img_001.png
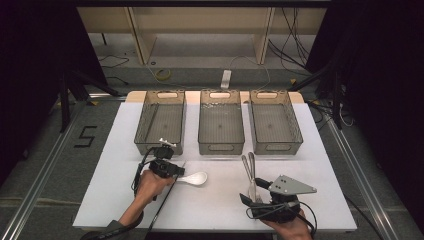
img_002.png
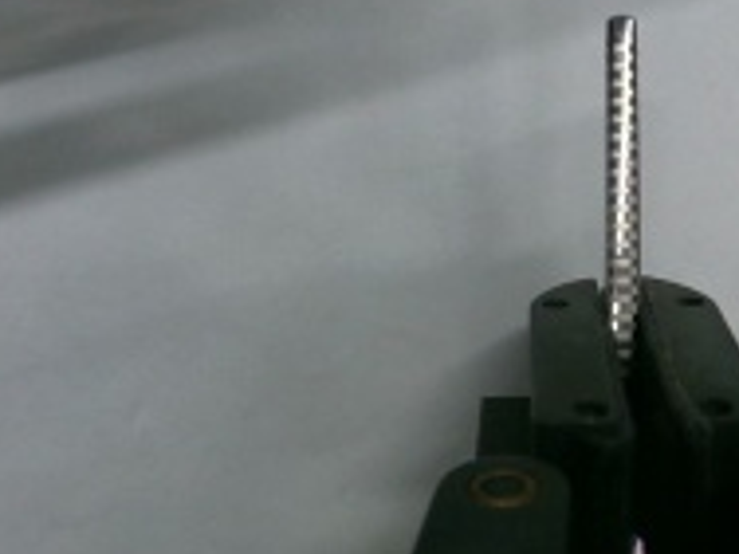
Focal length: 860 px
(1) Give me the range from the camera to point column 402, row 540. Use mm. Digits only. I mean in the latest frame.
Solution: 103
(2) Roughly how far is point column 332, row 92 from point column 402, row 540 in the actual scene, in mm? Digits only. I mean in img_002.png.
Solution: 56
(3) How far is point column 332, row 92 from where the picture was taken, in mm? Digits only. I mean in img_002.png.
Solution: 110
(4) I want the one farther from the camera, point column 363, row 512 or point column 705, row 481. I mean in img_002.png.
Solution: point column 363, row 512
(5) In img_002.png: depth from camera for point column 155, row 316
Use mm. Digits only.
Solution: 103
